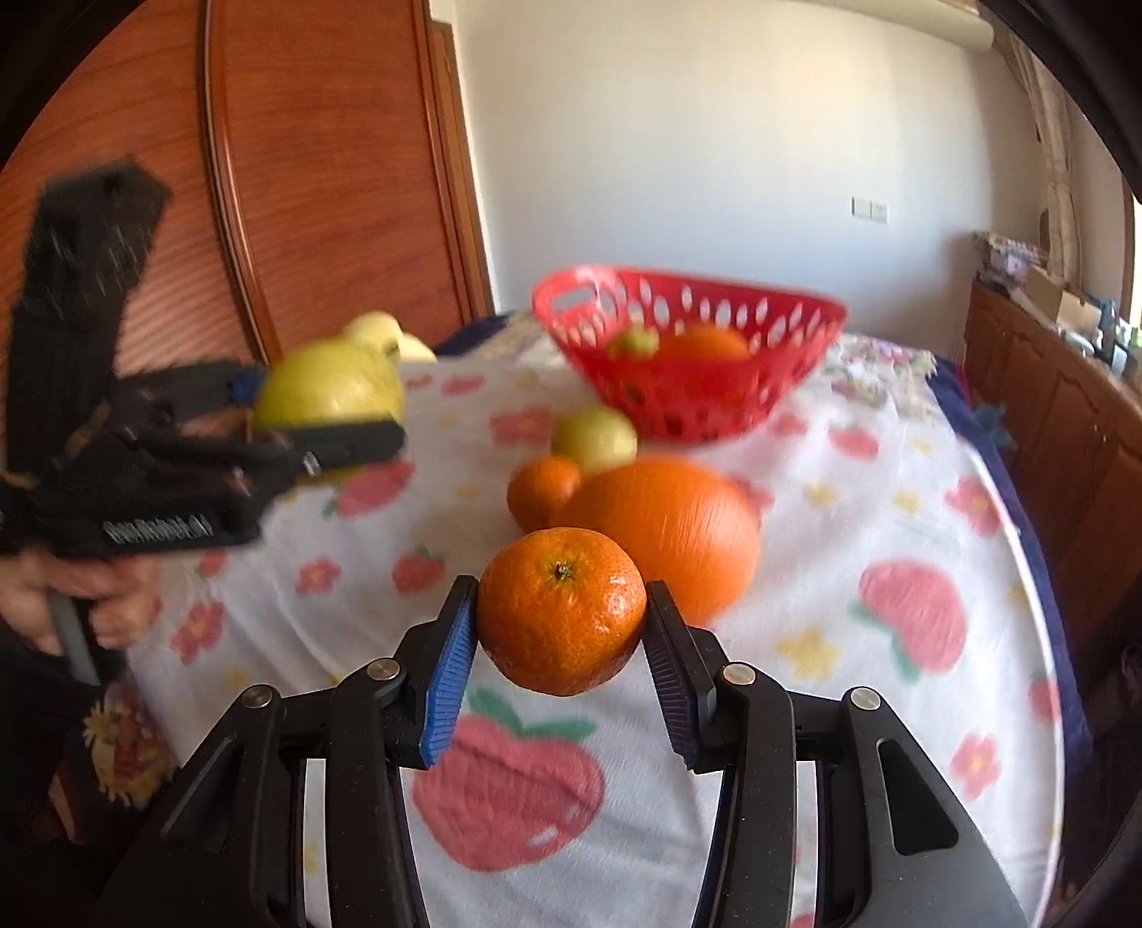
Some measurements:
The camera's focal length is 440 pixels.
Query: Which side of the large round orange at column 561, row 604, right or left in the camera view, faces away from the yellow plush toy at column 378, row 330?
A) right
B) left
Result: A
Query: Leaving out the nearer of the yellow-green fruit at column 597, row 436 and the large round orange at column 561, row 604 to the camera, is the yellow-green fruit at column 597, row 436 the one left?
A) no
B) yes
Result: B
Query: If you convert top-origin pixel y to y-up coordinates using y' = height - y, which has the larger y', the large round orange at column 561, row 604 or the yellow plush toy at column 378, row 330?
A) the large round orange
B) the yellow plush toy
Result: B
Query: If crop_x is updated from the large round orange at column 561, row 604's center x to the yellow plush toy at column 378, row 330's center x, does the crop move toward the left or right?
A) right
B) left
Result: B
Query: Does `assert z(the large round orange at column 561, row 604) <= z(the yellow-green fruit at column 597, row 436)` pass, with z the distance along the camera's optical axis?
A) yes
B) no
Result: A
